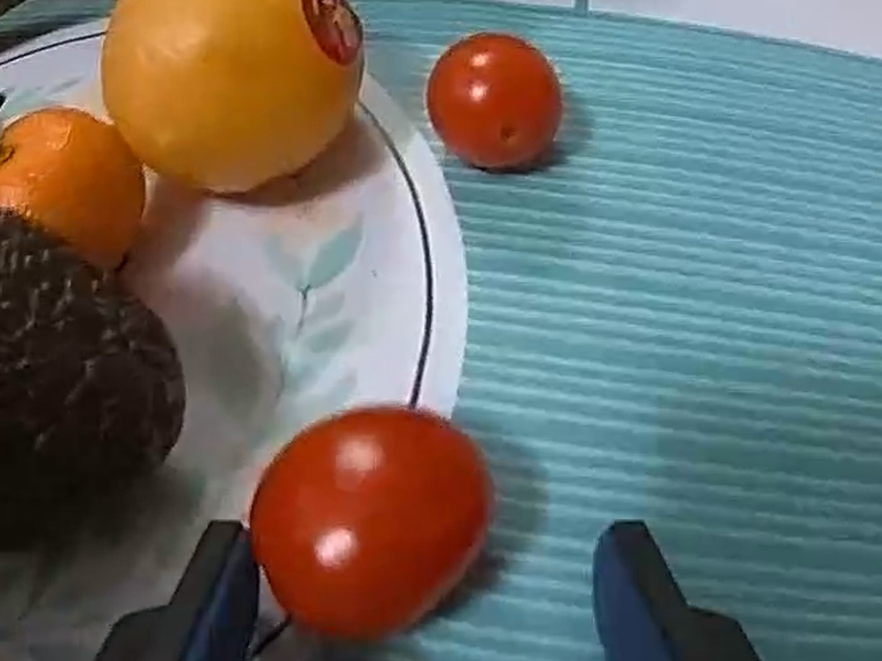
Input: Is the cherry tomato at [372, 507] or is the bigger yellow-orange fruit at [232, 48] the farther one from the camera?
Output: Between the cherry tomato at [372, 507] and the bigger yellow-orange fruit at [232, 48], the object deeper in the scene is the bigger yellow-orange fruit.
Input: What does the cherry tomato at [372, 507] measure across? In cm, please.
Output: The real-world width of the cherry tomato at [372, 507] is close to 3.5 cm.
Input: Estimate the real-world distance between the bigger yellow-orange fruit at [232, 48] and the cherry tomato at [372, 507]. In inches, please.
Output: The distance from the bigger yellow-orange fruit at [232, 48] to the cherry tomato at [372, 507] is 3.4 in.
